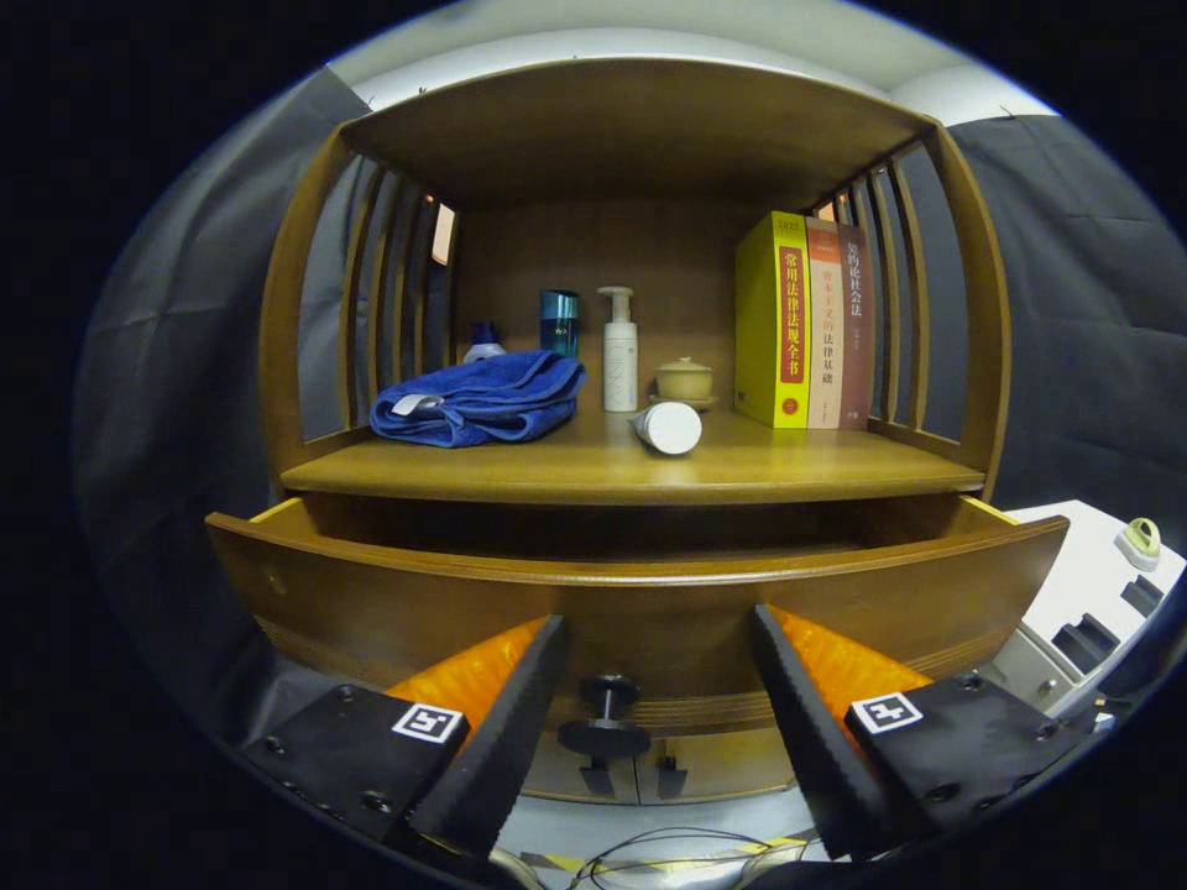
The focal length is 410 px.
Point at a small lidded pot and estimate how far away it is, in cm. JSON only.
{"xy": [684, 380], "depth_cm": 48.5}
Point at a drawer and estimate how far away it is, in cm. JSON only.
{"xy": [646, 606], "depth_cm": 14.1}
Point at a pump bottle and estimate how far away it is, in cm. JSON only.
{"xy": [620, 352], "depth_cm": 50.8}
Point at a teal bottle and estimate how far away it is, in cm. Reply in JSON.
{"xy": [559, 322], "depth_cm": 48.5}
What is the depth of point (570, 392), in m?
0.402
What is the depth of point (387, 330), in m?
0.376
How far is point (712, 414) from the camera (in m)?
0.489
